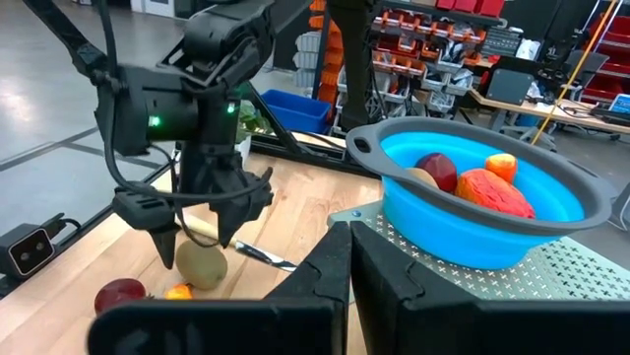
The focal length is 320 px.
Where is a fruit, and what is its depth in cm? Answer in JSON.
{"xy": [436, 164], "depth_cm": 34.5}
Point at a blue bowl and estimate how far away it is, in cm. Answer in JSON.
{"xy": [482, 238], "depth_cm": 23.3}
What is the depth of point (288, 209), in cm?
57.2
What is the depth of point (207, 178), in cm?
33.2
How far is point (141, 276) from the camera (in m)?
0.402
